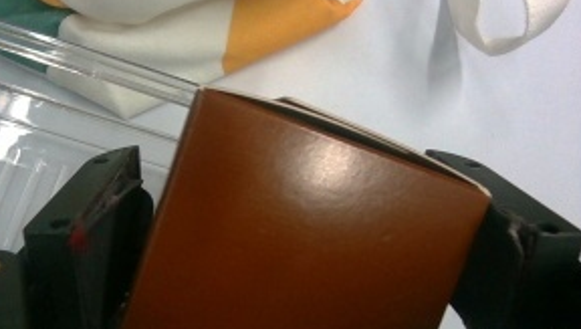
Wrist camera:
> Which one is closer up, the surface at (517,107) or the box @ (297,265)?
box @ (297,265)
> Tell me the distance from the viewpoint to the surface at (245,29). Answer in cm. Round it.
19
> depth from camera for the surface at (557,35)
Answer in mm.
284
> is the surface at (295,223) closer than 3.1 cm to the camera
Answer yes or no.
no
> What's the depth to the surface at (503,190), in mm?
87
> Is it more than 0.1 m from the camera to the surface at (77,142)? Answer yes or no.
yes
